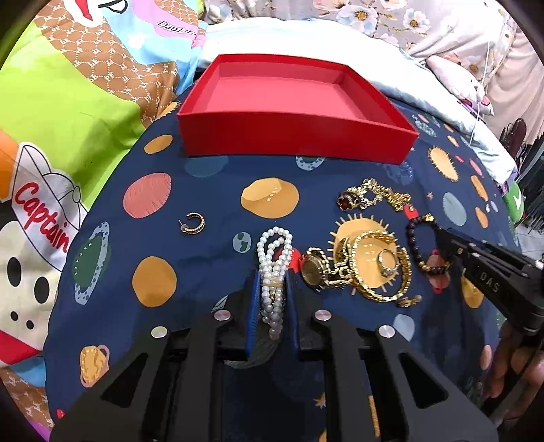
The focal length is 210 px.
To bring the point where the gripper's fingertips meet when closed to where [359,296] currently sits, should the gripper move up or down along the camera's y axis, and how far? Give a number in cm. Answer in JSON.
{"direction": "down", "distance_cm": 1.9}

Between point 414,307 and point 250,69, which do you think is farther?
point 250,69

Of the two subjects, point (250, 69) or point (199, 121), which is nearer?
point (199, 121)

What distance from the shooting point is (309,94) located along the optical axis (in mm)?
287

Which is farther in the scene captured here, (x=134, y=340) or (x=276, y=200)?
(x=276, y=200)

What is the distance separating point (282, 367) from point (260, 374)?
0.046 feet

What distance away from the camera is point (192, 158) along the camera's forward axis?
186 mm

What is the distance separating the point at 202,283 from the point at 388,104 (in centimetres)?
28.8

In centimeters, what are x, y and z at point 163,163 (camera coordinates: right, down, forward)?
(-10.7, -5.6, 18.1)

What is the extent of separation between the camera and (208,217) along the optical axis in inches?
6.03

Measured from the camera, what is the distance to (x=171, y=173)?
0.175m

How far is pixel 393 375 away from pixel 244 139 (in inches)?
7.48

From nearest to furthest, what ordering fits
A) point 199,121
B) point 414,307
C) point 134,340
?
point 134,340, point 414,307, point 199,121

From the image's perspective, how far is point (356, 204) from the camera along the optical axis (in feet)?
0.558

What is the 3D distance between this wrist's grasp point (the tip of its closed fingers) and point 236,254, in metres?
0.029

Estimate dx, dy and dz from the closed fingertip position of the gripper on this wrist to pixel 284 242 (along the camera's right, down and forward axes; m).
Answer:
(0.008, -0.020, 0.010)

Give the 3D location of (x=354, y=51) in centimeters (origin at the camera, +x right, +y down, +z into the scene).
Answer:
(26.4, -54.4, 47.1)

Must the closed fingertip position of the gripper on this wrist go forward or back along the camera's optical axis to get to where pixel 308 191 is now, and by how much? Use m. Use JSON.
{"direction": "forward", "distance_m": 0.046}

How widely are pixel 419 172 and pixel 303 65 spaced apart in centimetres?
27.0

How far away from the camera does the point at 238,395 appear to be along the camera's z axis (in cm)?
9.1

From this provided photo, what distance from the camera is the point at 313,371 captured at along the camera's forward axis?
103 millimetres

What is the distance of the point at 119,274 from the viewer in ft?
0.393

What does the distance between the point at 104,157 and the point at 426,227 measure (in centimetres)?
35.4

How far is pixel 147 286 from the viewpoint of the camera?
0.120 meters

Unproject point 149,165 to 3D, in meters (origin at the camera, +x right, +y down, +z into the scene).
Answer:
(-0.124, -0.056, 0.180)

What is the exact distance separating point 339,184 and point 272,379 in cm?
16.7

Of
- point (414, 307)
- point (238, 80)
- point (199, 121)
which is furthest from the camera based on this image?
point (238, 80)
